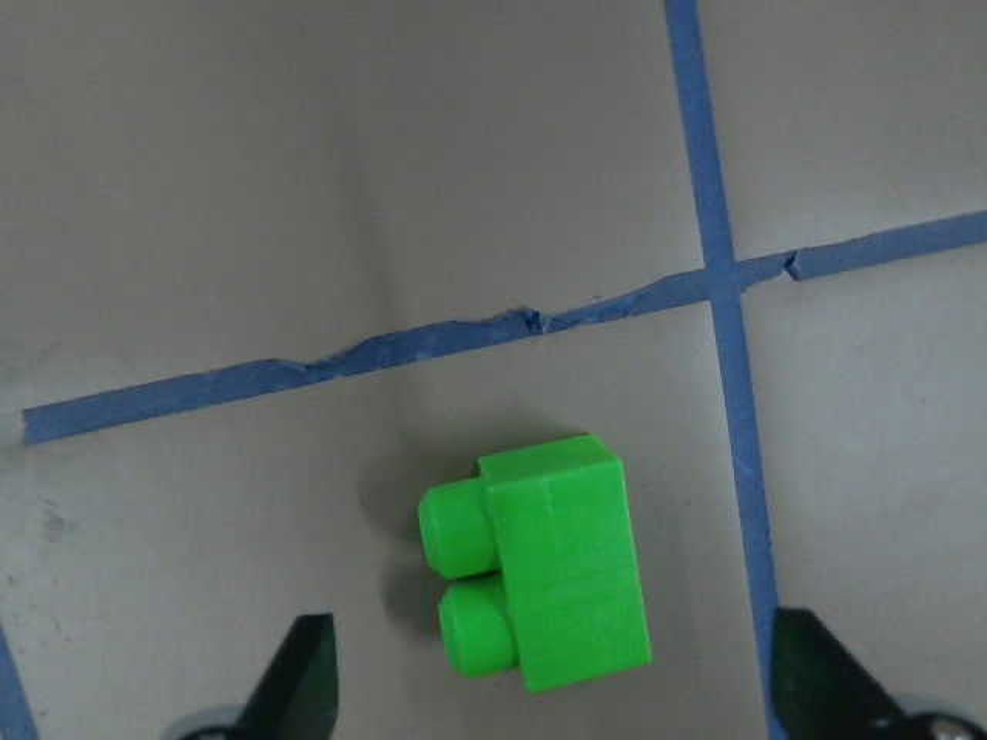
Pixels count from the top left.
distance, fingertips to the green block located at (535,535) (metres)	0.04
